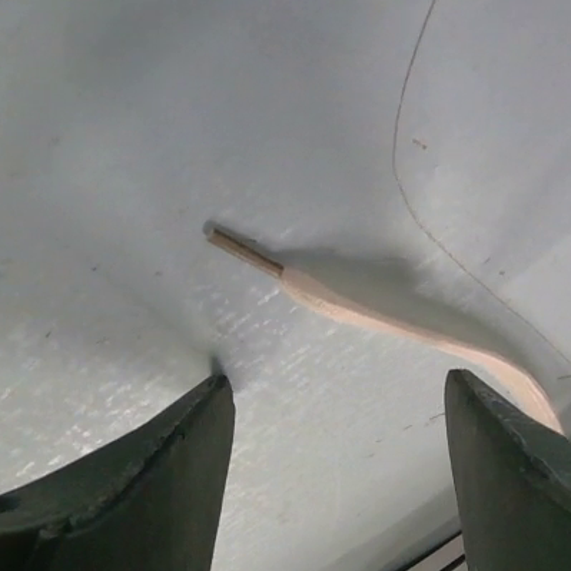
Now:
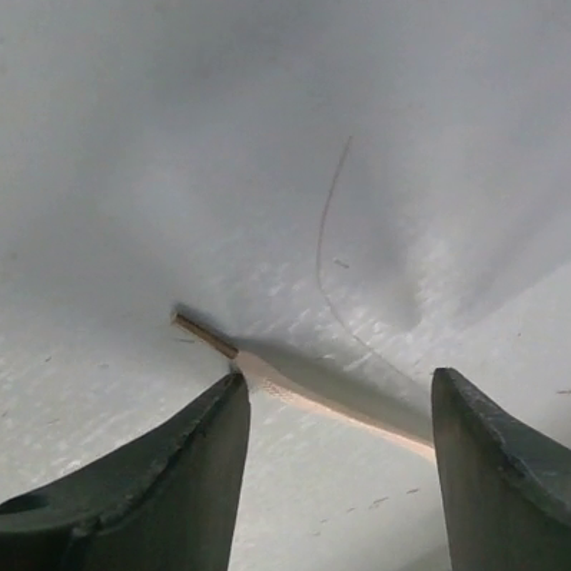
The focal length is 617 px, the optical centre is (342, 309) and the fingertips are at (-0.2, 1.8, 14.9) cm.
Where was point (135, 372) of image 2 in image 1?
[189, 282]
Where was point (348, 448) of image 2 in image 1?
[408, 361]
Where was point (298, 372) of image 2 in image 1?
[353, 289]
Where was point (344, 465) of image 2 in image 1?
[403, 379]
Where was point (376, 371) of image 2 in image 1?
[445, 272]
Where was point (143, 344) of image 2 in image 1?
[192, 254]
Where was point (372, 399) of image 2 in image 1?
[434, 309]
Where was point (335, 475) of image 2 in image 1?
[394, 391]
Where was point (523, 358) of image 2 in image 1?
out of view
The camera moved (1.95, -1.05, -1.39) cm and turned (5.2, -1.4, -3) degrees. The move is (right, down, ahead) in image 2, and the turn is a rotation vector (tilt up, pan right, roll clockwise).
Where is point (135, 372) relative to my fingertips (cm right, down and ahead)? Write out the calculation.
In image 1: (189, 282)
Lens distortion: small
Without the rotation = (189, 282) rotated by (-5.2, 1.4, 3) degrees = (205, 330)
Shift in x = 205 - 135 = 70 px
Pixels from centre = 205 - 342 = -137 px
Depth = (focal length * move right - pixels from centre * move ahead) / shift = (617 * 1.95 - (-137) * (-1.39)) / 70 = (1203.15 - 190.43) / 70 = 1012.72 / 70 = 14.5 cm
Right of the camera = (x - centre x) * depth / focal length = (135 - 342) * 14.5 / 617 = -4.9 cm
Down from the camera = (y - centre y) * depth / focal length = (372 - 309) * 14.5 / 617 = 1.5 cm
From the fingertips = (right, down, depth) - fingertips = (-4.9, 1.5, 14.5) - (-0.2, 1.8, 14.9) = (-4.7, -0.3, -0.4) cm
Between the fingers? maybe
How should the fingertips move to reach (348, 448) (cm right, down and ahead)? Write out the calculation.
In image 1: (408, 361)
Lens distortion: small
Without the rotation = (408, 361) rotated by (-5.2, 1.4, 3) degrees = (420, 422)
Shift in x = 420 - 348 = 72 px
Pixels from centre = 420 - 342 = 78 px
Depth = (focal length * move right - pixels from centre * move ahead) / shift = (617 * 1.95 - 78 * (-1.39)) / 72 = (1203.15 - (-108.42)) / 72 = 1311.57 / 72 = 18.2 cm
Right of the camera = (x - centre x) * depth / focal length = (348 - 342) * 18.2 / 617 = 0.2 cm
Down from the camera = (y - centre y) * depth / focal length = (448 - 309) * 18.2 / 617 = 4.1 cm
From the fingertips = (right, down, depth) - fingertips = (0.2, 4.1, 18.2) - (-0.2, 1.8, 14.9) = (0.4, 2.3, 3.3) cm
Between the fingers? no
